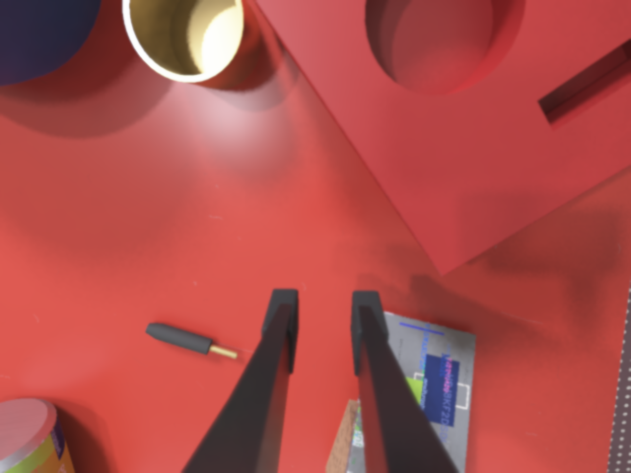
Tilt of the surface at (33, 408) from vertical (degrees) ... 0
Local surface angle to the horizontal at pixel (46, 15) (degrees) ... 84
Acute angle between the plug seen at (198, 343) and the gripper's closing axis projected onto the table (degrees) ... 18
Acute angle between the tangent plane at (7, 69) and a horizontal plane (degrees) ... 84
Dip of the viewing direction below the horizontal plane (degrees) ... 72
